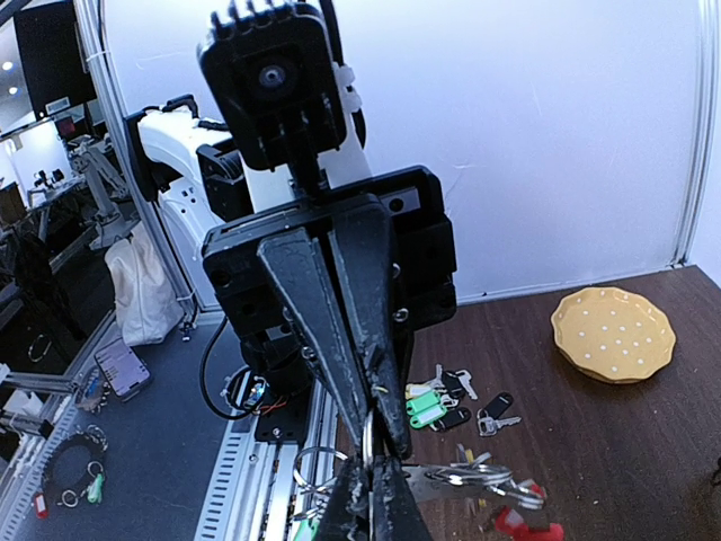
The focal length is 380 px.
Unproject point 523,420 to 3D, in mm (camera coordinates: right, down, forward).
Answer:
(191, 186, 412)

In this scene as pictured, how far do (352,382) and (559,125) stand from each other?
584mm

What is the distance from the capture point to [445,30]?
1.509 ft

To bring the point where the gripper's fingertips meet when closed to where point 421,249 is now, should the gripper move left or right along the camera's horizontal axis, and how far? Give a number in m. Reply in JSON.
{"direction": "right", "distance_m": 0.022}

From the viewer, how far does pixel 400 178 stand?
15.2 centimetres

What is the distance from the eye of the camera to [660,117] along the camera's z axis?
1.615 feet

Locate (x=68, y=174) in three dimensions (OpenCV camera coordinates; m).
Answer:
(-3.119, -0.978, 3.097)

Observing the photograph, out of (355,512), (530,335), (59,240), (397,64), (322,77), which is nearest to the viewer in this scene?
(355,512)

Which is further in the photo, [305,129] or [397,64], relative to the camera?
[397,64]

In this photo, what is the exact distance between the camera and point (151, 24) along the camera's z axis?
1.451ft

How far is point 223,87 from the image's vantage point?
93 mm

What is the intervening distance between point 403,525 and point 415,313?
109mm

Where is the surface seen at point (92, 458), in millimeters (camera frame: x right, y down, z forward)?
(-416, 292, 431)

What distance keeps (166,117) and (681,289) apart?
0.818 meters

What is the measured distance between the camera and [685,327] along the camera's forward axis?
452 millimetres

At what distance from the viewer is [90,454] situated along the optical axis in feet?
1.434

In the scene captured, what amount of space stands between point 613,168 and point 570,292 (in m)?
0.230

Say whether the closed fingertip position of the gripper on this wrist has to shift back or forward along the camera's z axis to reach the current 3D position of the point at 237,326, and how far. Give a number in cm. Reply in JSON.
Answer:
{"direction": "forward", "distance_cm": 6.5}

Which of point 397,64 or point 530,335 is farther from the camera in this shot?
point 530,335

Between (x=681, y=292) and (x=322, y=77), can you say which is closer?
(x=322, y=77)

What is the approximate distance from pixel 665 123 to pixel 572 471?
0.587 meters

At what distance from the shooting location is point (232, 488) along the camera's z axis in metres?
0.392

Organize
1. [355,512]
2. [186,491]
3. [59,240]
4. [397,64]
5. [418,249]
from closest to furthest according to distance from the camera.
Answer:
[355,512] < [418,249] < [186,491] < [397,64] < [59,240]

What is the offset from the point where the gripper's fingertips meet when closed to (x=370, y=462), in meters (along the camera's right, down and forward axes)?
(0.000, -0.008, -0.009)

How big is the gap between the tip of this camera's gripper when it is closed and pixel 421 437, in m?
0.371

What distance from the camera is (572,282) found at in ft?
2.122

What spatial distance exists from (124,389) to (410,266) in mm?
605
